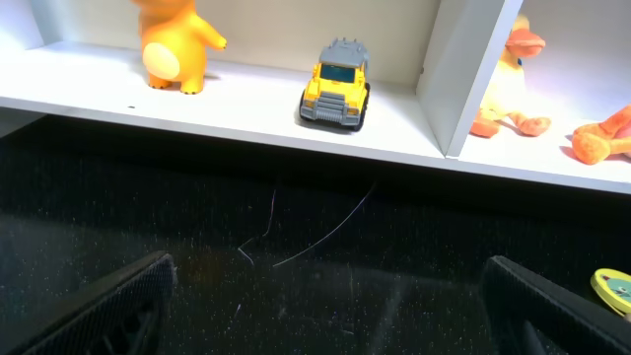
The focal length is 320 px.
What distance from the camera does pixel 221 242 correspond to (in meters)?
0.308

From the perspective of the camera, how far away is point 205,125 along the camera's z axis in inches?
11.74

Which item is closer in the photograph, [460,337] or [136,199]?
[460,337]

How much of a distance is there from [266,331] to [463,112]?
24.3cm

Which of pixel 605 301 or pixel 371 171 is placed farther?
pixel 371 171

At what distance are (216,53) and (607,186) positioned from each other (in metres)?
0.487

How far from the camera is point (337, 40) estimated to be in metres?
0.323

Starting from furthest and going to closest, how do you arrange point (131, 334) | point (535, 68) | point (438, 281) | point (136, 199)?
point (535, 68) → point (136, 199) → point (438, 281) → point (131, 334)

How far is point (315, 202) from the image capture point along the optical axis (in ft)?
1.222

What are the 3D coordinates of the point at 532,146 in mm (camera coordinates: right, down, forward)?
(241, -35, 342)

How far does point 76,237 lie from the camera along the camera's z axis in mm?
295

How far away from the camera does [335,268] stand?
29.6 centimetres

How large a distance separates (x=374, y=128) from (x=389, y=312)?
0.175 m

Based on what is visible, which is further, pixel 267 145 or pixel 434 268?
pixel 267 145

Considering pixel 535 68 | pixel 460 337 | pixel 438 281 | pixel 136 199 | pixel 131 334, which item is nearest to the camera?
pixel 131 334

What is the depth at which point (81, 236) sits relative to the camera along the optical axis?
0.296 metres

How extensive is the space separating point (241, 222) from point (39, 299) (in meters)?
0.169

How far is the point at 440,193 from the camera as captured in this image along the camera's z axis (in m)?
0.412

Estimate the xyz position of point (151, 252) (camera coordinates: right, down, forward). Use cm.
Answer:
(-14.4, 6.8, 28.9)

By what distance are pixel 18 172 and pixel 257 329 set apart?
34.2 centimetres

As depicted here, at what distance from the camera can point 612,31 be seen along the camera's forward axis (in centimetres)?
35.5

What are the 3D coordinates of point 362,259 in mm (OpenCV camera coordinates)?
(51, 79, 308)

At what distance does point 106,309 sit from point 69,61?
463 mm
